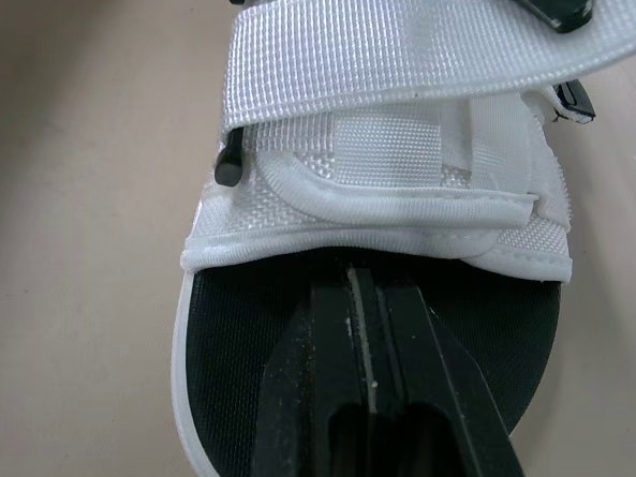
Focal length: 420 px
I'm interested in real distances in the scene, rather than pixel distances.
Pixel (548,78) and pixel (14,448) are 14 centimetres apart.
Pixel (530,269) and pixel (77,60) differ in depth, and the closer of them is pixel (530,269).
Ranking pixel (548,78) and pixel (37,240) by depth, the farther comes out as pixel (37,240).
